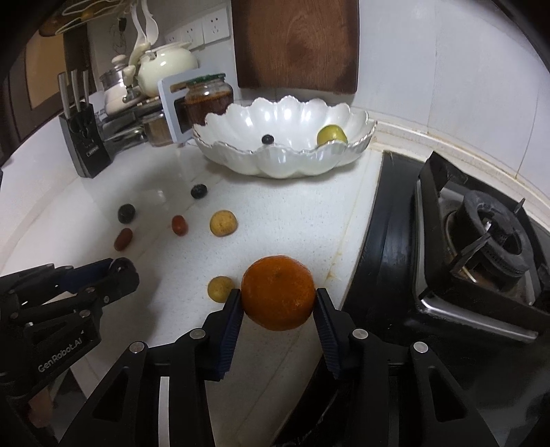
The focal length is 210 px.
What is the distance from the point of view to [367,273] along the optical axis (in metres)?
0.17

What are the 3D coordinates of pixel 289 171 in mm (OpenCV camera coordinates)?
(14, -74, 233)

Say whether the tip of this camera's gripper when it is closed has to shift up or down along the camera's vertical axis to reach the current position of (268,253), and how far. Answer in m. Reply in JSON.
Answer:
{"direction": "up", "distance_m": 0.020}

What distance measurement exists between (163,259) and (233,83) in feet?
1.54

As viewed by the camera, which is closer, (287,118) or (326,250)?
(326,250)

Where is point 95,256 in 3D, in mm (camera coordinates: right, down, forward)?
(-244, 27, 205)

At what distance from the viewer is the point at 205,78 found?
0.30m

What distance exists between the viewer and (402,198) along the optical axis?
23.4 cm

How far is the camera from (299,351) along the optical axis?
133 mm

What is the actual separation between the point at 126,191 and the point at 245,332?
0.34 metres

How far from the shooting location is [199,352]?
0.220 feet

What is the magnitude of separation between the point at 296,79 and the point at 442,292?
1.386 ft

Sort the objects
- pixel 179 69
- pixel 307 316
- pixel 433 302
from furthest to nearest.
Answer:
pixel 179 69 → pixel 433 302 → pixel 307 316

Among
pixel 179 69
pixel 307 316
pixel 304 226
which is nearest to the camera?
pixel 307 316

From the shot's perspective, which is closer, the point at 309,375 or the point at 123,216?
the point at 309,375

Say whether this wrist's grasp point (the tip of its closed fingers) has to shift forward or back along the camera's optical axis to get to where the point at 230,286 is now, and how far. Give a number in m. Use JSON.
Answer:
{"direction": "forward", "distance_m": 0.027}

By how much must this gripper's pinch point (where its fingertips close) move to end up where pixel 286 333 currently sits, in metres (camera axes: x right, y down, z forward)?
(0.005, 0.034, 0.014)

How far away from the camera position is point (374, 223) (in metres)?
0.21

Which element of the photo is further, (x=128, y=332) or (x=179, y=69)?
(x=179, y=69)

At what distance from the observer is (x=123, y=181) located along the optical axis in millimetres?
344

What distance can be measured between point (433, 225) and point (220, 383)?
0.688 feet

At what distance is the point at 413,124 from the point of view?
1.022ft

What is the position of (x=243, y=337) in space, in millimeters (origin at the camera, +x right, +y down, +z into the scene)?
(-25, 74, 142)

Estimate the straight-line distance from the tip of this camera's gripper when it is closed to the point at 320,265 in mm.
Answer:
65

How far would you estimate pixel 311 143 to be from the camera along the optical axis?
1.114 ft

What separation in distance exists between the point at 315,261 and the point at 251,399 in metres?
0.13

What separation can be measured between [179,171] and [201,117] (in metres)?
0.13
